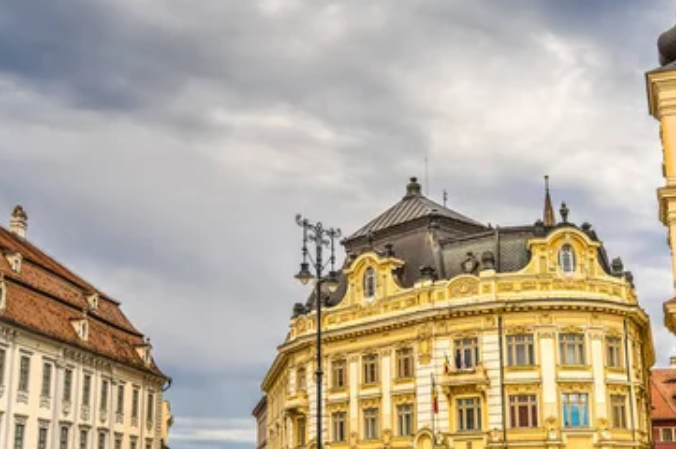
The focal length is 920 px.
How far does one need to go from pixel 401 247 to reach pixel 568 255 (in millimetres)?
11640

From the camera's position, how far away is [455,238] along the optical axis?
5698cm

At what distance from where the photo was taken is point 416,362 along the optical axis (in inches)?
2112

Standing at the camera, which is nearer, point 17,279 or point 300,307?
point 17,279

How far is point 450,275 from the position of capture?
55.2 metres

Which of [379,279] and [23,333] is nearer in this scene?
[23,333]

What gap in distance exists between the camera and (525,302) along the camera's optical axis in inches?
1993

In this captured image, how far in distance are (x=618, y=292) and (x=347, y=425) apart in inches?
724

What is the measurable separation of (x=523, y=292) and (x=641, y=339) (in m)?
10.8

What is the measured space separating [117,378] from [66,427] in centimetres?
691

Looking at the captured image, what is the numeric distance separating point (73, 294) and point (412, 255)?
71.1 ft

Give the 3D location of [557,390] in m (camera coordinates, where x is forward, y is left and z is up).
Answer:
(49.55, -11.96, -9.05)

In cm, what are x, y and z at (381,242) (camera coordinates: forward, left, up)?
(6226, -295, -122)

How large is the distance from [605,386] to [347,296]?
58.2 feet

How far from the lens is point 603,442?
1907 inches

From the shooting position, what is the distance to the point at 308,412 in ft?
197

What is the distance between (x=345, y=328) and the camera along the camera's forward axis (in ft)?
190

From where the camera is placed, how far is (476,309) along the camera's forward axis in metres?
51.7

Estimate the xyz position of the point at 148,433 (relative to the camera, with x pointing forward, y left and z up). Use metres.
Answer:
(65.50, 13.36, -14.81)

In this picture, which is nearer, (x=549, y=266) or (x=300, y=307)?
(x=549, y=266)

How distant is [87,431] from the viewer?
55252 millimetres
